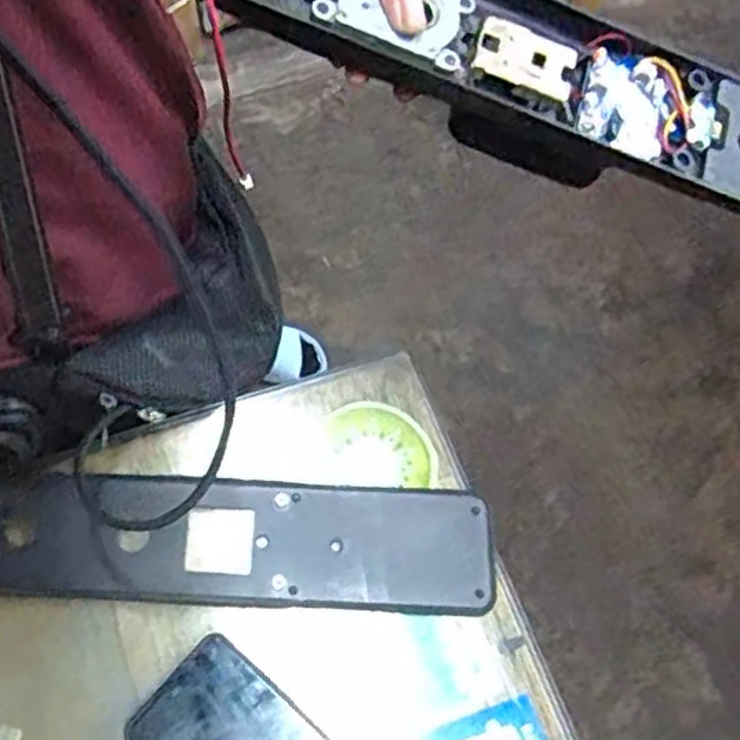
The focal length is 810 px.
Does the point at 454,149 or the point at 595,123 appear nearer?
the point at 595,123

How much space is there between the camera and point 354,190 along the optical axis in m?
1.622

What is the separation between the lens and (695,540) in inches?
56.83

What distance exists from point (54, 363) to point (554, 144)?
0.294 meters

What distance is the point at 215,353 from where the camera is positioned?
20.28 inches

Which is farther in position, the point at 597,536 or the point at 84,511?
the point at 597,536

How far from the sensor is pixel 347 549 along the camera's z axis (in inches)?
19.22

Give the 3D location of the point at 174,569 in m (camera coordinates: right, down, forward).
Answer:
(-0.119, 0.121, 0.475)

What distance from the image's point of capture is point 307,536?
19.28 inches

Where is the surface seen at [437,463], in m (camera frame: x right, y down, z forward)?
(0.040, 0.060, 0.524)

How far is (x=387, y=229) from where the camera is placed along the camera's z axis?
159.4cm

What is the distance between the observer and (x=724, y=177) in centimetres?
45.2

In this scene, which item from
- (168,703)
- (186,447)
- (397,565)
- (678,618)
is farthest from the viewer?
(678,618)

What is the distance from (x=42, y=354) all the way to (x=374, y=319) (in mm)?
1109

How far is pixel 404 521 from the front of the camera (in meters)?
0.502

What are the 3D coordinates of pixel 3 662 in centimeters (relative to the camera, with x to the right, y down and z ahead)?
(-21.4, 17.0, 44.6)

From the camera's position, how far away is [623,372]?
1.549 m

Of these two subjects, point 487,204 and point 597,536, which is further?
point 487,204

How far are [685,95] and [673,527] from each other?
3.686ft

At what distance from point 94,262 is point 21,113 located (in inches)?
4.39

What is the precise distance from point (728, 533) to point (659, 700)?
34.0cm

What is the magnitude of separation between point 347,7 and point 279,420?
0.251 meters

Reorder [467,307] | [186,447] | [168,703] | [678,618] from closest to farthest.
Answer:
1. [168,703]
2. [186,447]
3. [678,618]
4. [467,307]
